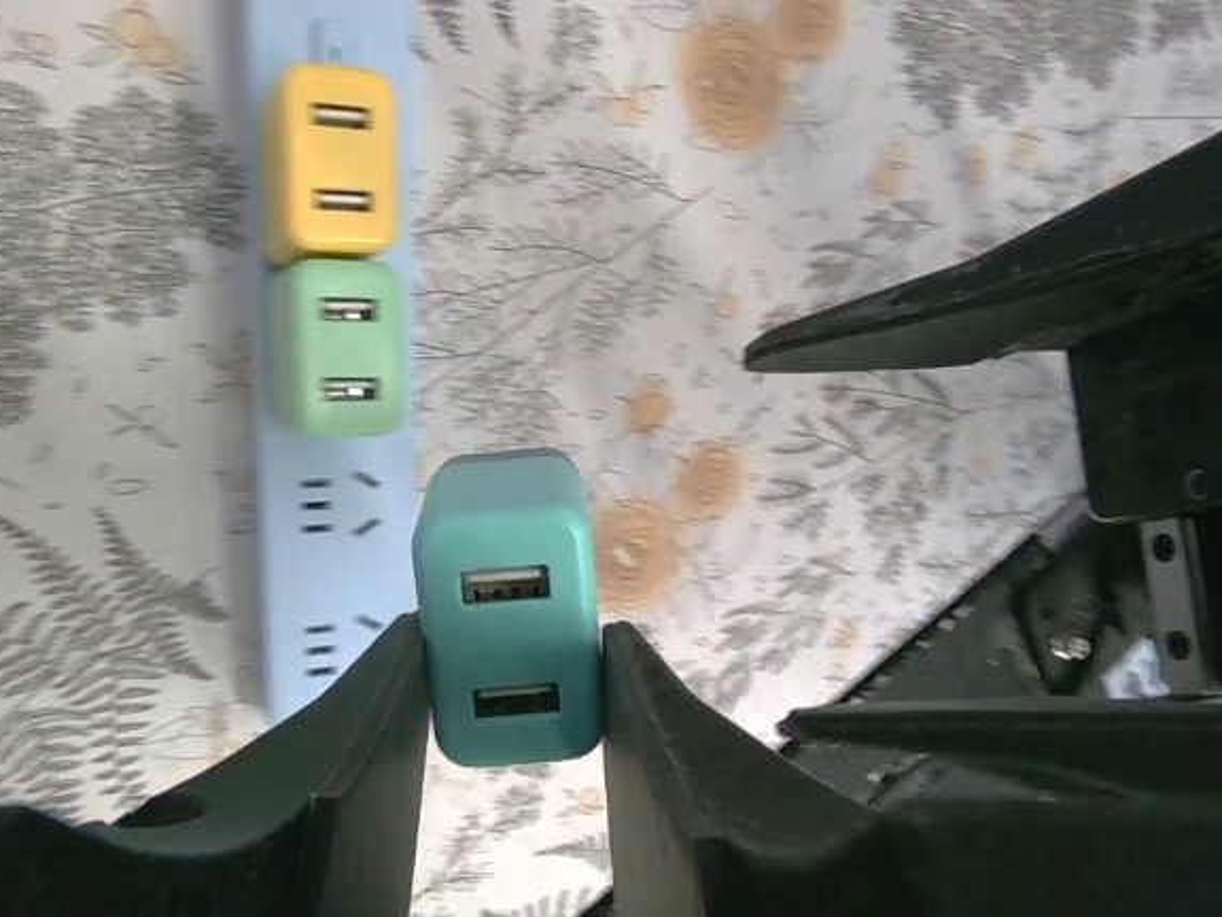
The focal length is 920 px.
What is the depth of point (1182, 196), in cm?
14.2
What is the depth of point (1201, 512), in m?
0.17
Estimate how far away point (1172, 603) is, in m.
0.18
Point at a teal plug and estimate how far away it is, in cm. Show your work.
Pixel: (510, 603)
Edges: (420, 617), (597, 600)
Size in the image = √((597 − 420)² + (617 − 600)²) = 178 px
Real size ≈ 2.5 cm
Distance from the camera = focal length × real size / size in the image = 920 × 2.5 / 178 = 12.9 cm
